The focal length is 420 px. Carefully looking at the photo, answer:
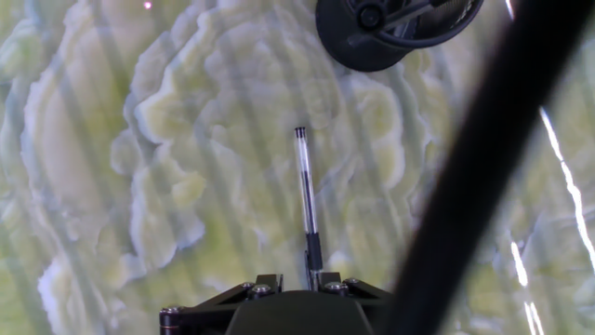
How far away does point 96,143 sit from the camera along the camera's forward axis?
312 mm

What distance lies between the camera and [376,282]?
0.347 meters

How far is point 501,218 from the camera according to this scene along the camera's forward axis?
35.6 cm

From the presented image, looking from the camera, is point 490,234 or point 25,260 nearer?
point 25,260

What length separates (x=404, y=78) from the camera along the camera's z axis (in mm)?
337

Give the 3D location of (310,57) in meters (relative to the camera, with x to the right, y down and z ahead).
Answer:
(0.008, -0.090, 0.327)

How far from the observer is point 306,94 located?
329 millimetres

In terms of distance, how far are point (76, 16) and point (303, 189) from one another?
209mm

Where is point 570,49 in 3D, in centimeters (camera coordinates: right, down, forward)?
(22.7, -10.4, 35.3)

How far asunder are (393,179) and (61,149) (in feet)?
0.834

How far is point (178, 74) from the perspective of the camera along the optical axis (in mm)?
316

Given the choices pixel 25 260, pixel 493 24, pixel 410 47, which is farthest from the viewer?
pixel 493 24

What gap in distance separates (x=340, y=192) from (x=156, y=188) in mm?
143

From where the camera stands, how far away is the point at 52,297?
31.6 cm

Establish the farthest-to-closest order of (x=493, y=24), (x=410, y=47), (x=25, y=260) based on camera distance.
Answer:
(x=493, y=24)
(x=25, y=260)
(x=410, y=47)

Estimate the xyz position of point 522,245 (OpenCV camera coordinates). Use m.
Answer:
(0.189, 0.061, 0.360)

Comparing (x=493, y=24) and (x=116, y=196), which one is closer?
(x=116, y=196)

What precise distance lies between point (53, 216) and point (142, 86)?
0.117 metres

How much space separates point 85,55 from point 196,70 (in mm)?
79

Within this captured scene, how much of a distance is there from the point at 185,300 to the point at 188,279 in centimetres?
1.6

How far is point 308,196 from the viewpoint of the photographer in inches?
13.16

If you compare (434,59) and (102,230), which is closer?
(102,230)

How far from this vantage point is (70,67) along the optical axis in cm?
30.6
